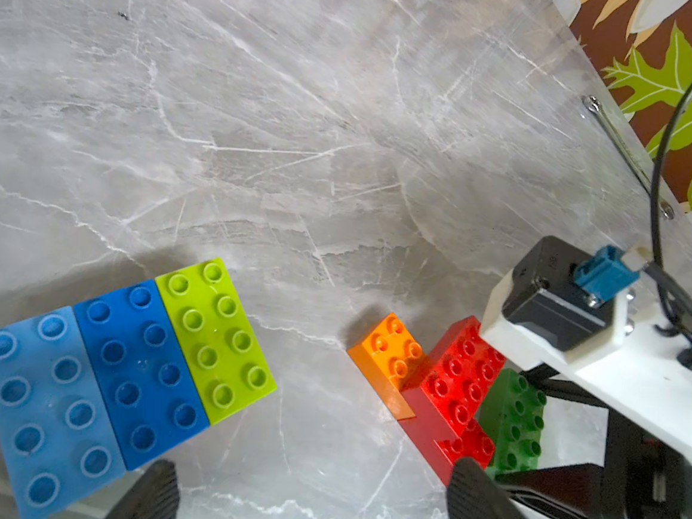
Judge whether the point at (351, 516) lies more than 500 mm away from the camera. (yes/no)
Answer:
No
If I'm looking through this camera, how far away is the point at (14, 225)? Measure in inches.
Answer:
Roughly 7.2 in from the viewpoint.
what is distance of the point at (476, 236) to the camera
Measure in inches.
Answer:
Around 13.7 in.
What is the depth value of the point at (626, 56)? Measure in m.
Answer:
Approximately 0.658 m.
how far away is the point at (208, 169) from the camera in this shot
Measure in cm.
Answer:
24.7 cm from the camera.
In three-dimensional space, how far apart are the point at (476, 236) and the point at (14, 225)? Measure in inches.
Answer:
Roughly 12.4 in.
